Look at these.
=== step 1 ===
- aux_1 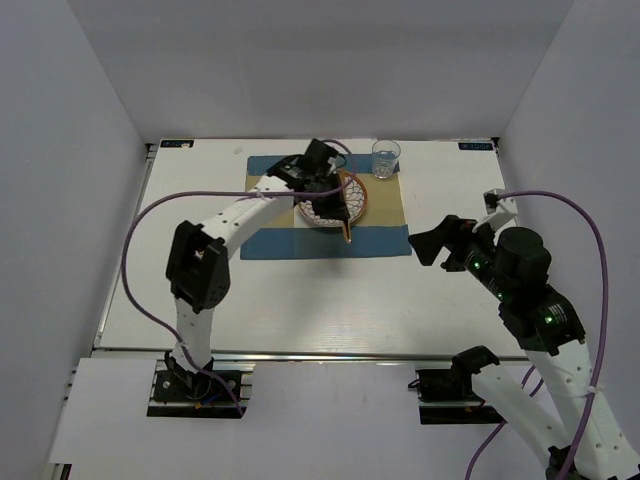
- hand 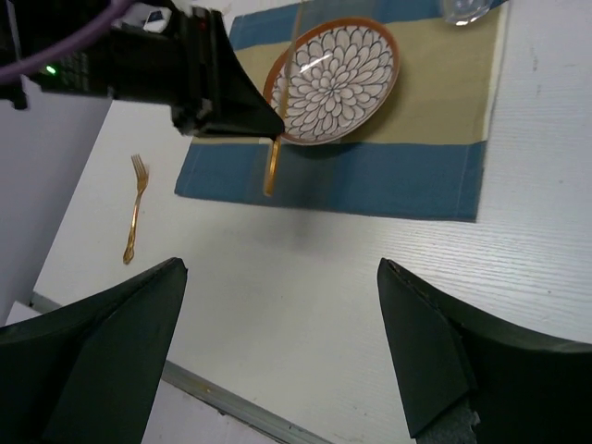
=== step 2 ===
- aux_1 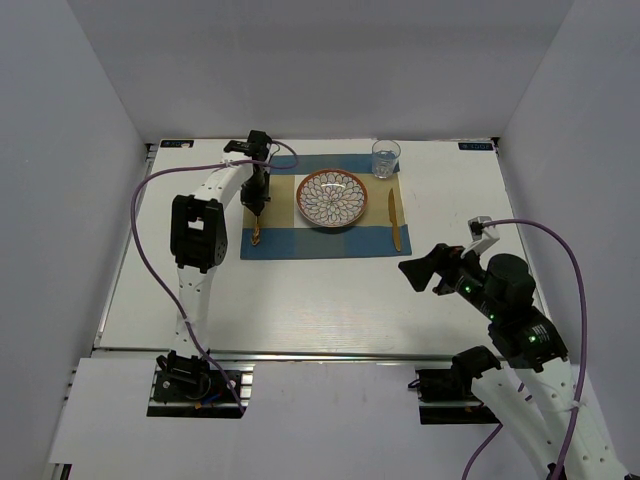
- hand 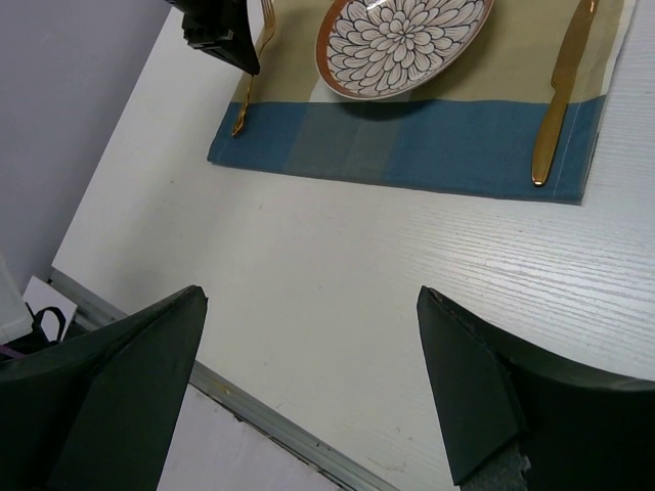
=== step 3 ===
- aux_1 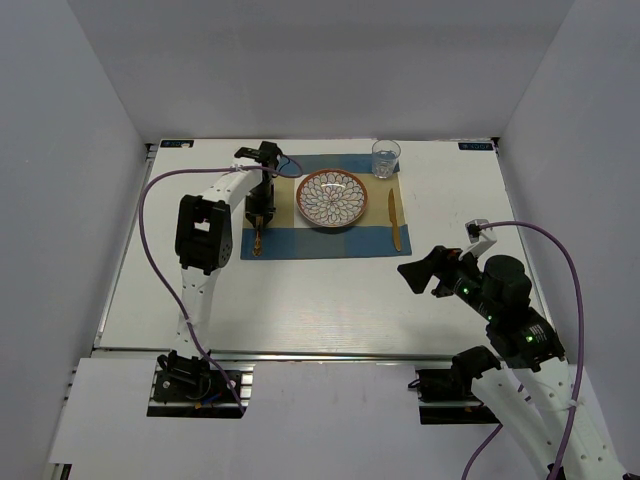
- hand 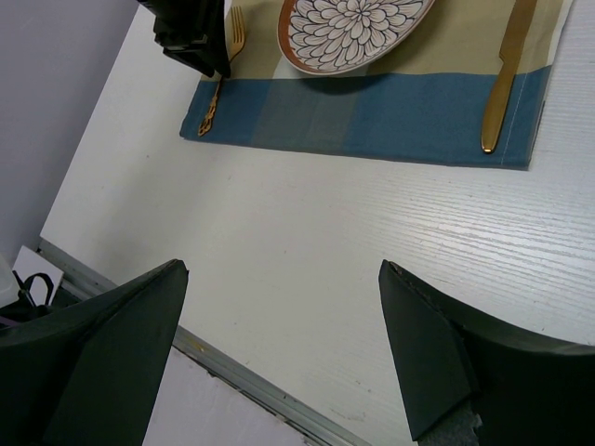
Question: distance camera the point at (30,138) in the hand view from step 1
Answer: ~748 millimeters

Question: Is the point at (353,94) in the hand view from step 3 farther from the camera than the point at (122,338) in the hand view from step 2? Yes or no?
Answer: yes

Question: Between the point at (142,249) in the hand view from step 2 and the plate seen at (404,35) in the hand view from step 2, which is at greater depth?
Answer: the point at (142,249) in the hand view from step 2

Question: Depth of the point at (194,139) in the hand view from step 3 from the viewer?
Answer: ~550 millimeters

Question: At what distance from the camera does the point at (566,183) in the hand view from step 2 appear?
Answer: ~329 millimeters

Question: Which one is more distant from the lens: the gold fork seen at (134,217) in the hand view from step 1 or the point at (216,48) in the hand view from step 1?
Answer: the gold fork seen at (134,217) in the hand view from step 1

